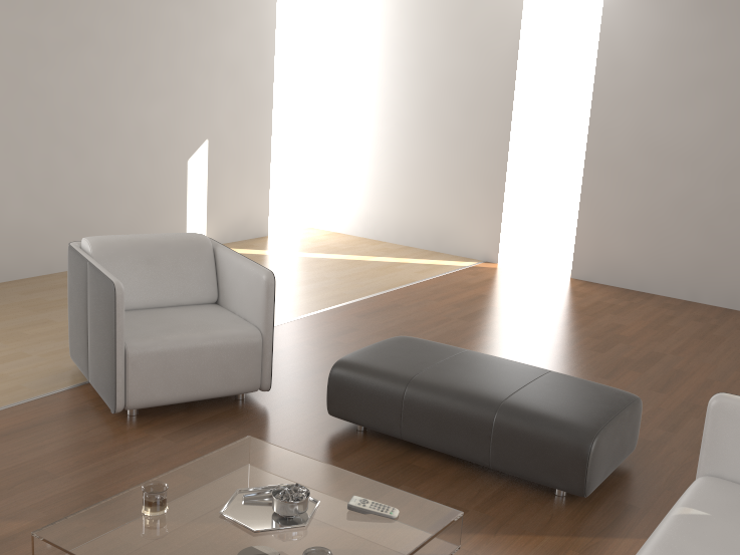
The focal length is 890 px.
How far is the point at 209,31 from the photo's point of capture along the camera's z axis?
7462 millimetres

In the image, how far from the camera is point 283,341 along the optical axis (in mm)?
5379

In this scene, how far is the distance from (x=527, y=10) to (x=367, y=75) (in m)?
1.68

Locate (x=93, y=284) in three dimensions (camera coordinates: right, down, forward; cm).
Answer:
(-127, 3, 416)

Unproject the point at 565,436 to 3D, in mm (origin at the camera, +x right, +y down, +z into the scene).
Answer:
(768, 622, 3455)

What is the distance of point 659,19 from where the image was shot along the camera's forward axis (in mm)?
6854

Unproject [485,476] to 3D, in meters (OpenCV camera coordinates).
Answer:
(0.49, 0.84, 3.74)

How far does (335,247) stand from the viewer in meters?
8.23

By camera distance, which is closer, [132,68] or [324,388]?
[324,388]

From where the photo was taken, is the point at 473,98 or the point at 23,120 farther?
the point at 473,98

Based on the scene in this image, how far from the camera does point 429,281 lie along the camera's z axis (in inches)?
281

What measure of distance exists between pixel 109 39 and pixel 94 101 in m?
0.47

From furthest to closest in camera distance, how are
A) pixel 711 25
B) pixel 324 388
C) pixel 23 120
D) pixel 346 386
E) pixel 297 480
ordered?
1. pixel 711 25
2. pixel 23 120
3. pixel 324 388
4. pixel 346 386
5. pixel 297 480

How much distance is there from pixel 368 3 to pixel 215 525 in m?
6.59

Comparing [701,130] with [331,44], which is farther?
[331,44]

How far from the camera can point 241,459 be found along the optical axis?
10.1 ft

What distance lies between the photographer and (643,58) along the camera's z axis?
6.97 m

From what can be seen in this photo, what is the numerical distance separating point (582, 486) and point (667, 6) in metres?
4.70

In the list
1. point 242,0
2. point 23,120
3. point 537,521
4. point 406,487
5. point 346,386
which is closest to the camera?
point 537,521

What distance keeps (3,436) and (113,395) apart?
18.5 inches

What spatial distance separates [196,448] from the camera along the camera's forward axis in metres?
3.86

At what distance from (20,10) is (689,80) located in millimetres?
4855

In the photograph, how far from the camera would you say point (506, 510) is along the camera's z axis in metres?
3.45
